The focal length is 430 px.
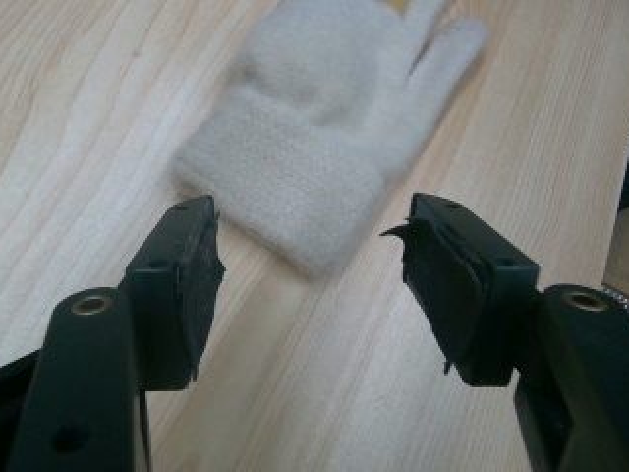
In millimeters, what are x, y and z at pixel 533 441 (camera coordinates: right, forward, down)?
(35, 70, 33)

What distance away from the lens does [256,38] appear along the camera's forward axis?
0.552 feet

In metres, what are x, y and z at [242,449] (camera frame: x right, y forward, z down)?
(-0.025, 0.145, 0.074)

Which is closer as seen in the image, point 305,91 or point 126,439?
point 126,439

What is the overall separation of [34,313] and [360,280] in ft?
0.403

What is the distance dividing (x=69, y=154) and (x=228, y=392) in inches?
4.51

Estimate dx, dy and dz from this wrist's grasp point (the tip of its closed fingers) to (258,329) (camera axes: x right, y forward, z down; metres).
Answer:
(-0.023, 0.048, 0.033)

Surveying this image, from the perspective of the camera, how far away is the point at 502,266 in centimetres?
7.7

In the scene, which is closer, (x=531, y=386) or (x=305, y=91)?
(x=531, y=386)

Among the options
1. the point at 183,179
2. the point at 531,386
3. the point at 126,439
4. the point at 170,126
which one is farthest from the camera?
the point at 170,126

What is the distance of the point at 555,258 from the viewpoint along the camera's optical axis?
19.8 centimetres

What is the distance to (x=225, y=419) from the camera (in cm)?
14.7

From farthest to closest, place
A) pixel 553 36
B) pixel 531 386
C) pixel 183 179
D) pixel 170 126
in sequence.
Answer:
1. pixel 553 36
2. pixel 170 126
3. pixel 183 179
4. pixel 531 386

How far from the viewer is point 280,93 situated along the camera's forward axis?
0.168 m

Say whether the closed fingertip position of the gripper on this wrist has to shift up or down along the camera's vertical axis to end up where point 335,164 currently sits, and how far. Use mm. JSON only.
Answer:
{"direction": "up", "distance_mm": 31}

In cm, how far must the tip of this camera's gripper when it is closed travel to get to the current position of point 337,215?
5.9

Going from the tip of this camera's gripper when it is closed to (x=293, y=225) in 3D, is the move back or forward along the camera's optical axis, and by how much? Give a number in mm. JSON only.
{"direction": "forward", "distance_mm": 52}

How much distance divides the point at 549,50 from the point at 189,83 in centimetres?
19.5

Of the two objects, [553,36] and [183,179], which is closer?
[183,179]

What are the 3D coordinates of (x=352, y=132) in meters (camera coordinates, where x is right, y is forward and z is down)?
(0.016, 0.187, -0.045)

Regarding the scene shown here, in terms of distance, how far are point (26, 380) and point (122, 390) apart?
25 mm

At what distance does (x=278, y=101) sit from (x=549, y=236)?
137 millimetres

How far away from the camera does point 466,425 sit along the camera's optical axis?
165mm

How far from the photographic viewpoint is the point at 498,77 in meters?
0.228

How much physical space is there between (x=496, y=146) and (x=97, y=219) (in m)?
0.184

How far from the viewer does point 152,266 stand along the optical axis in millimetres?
76

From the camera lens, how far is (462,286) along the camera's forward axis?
0.086 metres
